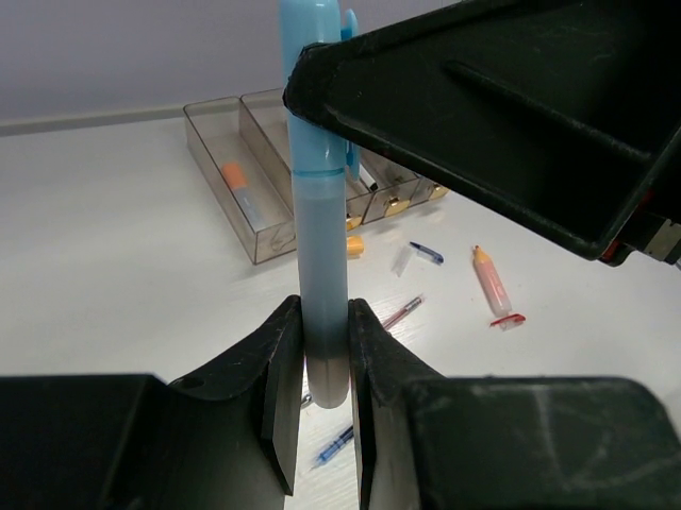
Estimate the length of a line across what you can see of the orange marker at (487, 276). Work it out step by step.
Physical size: about 10.3 cm
Endpoints: (474, 246), (505, 316)
Size in the image = sqrt((505 - 474)^2 + (316 - 246)^2) = 77 px
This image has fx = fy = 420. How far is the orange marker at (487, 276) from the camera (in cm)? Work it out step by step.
Depth = focal length * physical size / size in the image = 420 * 10.3 / 77 = 56.2 cm
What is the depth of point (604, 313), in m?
0.566
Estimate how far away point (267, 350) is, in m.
0.095
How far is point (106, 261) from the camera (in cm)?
45.0
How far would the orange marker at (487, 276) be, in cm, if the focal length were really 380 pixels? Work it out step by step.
Depth = focal length * physical size / size in the image = 380 * 10.3 / 77 = 50.8 cm
